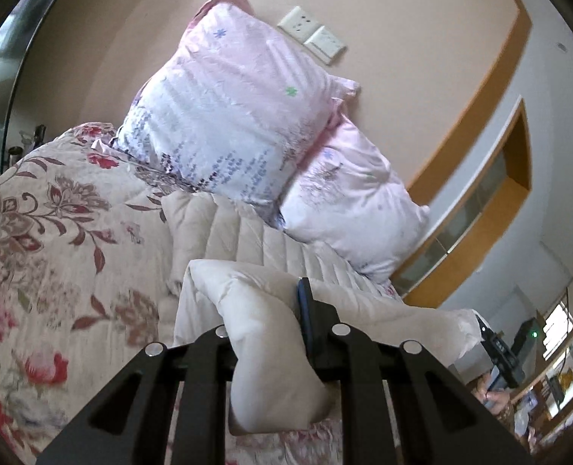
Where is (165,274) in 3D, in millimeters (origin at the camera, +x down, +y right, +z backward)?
(51, -148, -254)

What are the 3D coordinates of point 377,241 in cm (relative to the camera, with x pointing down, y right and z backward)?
(2.5, 25.9, -63.1)

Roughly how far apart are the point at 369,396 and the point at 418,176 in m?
0.870

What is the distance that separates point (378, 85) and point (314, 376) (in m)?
0.713

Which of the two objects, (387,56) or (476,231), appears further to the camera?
(476,231)

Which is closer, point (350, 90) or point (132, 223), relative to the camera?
point (132, 223)

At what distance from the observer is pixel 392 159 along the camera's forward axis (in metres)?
0.695

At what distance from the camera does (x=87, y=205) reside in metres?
0.227

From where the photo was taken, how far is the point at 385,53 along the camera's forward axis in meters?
0.478

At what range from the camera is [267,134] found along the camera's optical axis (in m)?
0.439

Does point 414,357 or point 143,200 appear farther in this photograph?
point 143,200

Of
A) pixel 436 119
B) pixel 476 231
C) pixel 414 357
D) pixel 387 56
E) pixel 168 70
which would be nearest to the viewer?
pixel 414 357

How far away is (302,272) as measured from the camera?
371 millimetres

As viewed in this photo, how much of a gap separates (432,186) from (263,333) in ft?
3.113

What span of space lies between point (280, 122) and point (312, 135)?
0.283 ft

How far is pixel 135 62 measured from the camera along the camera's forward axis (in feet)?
1.178

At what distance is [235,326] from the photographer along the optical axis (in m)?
0.082

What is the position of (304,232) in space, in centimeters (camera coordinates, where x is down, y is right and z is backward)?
(-0.1, 4.3, -55.5)

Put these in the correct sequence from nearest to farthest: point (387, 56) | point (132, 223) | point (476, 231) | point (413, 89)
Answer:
point (132, 223)
point (387, 56)
point (413, 89)
point (476, 231)

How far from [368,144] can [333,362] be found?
58.1cm

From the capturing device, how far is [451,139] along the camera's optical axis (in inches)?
26.81

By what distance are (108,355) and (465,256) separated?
7.075 ft

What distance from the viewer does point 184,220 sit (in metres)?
0.295
